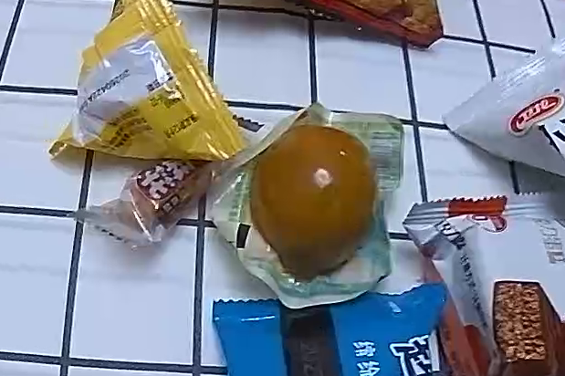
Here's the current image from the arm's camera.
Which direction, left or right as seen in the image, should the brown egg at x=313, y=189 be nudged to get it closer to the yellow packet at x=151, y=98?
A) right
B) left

B) left

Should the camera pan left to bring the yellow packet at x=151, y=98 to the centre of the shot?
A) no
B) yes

B) yes

